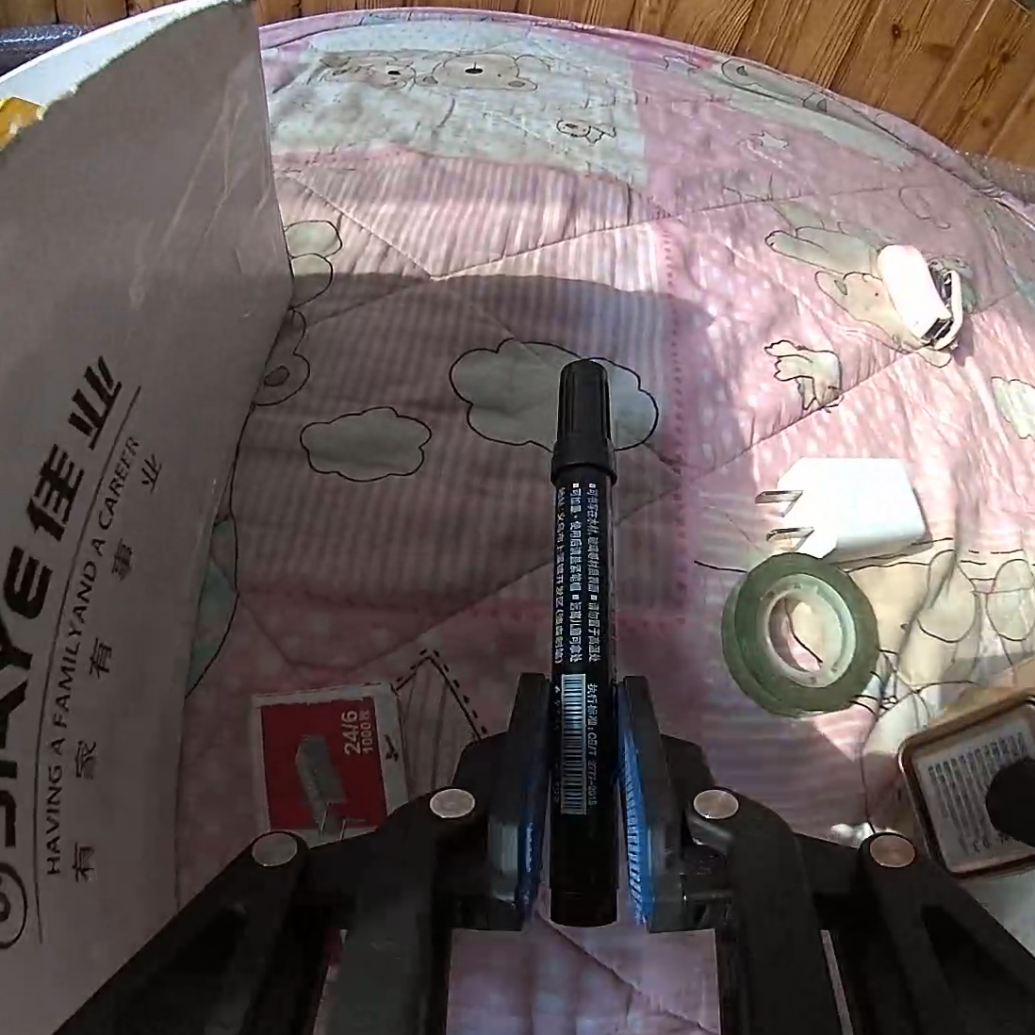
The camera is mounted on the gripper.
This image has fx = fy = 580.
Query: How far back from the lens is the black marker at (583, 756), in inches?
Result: 4.3 inches
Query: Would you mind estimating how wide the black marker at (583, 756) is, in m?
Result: 0.012 metres
